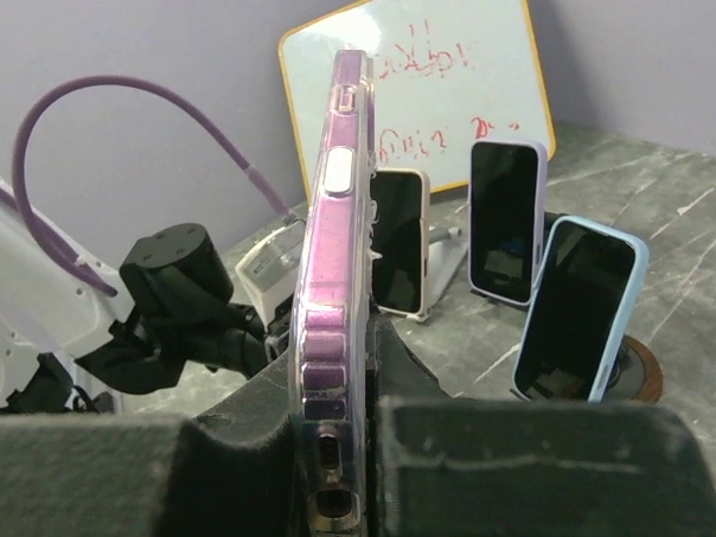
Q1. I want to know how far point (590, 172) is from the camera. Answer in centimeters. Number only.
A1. 61.5

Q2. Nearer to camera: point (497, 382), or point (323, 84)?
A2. point (497, 382)

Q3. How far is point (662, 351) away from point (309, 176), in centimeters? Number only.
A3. 51.6

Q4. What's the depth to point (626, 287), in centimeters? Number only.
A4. 32.7

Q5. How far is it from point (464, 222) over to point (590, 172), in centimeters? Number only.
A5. 16.4

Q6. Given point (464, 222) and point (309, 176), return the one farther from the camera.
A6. point (309, 176)

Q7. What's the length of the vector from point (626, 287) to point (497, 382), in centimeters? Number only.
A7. 16.1

